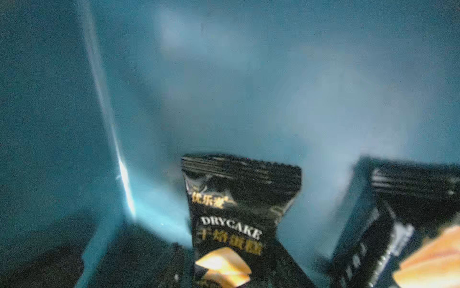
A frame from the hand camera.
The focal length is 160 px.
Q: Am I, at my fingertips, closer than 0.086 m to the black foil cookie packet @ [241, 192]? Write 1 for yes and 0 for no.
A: 1
